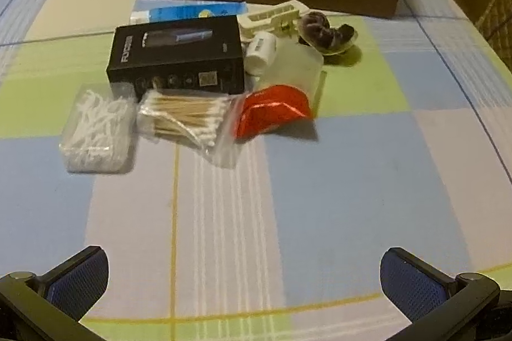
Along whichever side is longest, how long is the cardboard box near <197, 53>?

126 mm

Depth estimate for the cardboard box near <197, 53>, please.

375 mm

